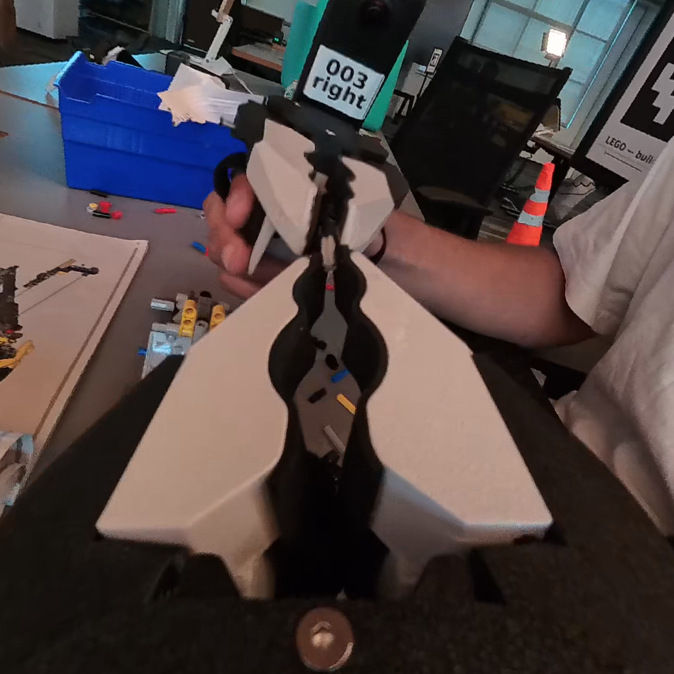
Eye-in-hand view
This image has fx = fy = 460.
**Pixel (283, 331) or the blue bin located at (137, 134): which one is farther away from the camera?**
The blue bin located at (137, 134).

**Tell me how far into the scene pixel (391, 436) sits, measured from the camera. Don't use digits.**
Three inches.

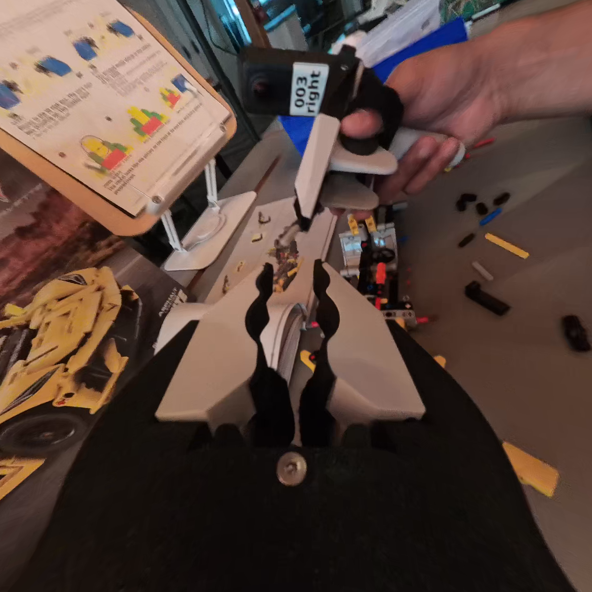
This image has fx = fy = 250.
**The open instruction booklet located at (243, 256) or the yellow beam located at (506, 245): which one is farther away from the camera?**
The open instruction booklet.

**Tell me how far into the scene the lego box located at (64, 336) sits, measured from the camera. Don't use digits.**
Ten inches.

